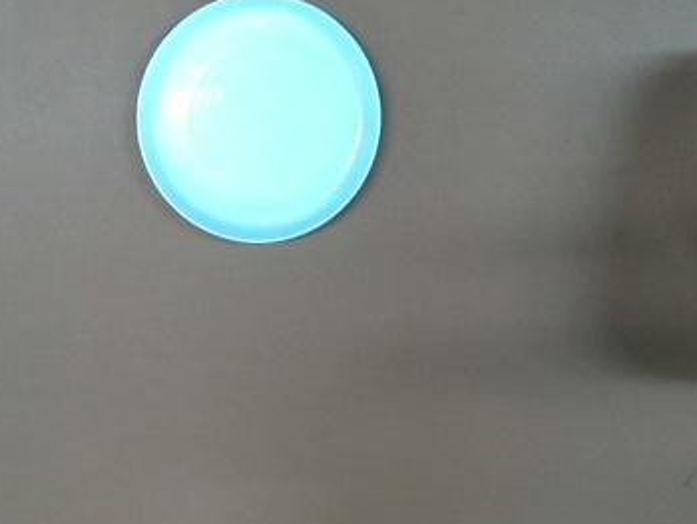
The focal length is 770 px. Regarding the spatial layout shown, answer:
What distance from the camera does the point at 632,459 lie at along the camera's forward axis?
0.660 metres

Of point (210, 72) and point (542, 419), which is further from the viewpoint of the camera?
point (542, 419)

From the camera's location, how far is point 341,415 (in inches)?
25.20

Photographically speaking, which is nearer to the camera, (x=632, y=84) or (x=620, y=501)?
(x=632, y=84)

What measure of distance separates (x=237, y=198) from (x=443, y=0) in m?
0.215

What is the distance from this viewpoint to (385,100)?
0.606 meters

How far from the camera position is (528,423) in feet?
2.135

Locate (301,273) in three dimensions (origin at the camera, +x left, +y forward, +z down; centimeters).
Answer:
(3.8, 62.1, 1.0)

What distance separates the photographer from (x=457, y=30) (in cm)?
60.2

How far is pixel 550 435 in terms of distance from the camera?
653 mm

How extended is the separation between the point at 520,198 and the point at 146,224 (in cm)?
29.6

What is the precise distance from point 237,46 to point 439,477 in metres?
0.385

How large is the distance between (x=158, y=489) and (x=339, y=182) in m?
0.301

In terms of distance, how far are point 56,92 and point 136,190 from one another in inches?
3.84

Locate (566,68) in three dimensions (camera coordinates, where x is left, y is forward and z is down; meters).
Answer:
(-0.164, 0.612, -0.146)

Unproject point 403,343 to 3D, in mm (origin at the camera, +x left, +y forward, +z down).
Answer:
(-43, 634, 67)

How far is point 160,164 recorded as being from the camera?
589 millimetres

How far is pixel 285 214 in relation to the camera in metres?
0.608

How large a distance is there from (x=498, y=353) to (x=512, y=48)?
9.37 inches

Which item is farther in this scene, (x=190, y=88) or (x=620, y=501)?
(x=620, y=501)

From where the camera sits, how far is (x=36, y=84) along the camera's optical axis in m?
0.586
